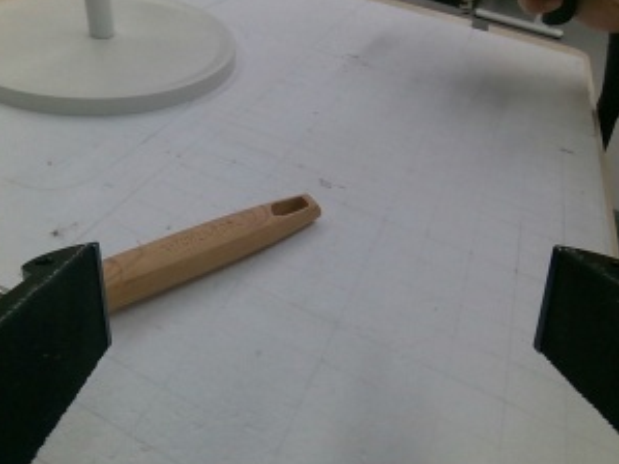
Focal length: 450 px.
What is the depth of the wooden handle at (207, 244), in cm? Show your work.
Real size ~ 2.0 cm
Opposite edges: (200, 226), (218, 268)
Size in pixels = sqrt((218 - 200)**2 + (268 - 226)**2) = 46 px
Depth = focal length * real size / size in pixels = 450 * 2.0 / 46 = 19.6 cm
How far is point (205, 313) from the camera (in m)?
0.189
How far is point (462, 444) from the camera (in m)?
0.161
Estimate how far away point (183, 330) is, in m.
0.181
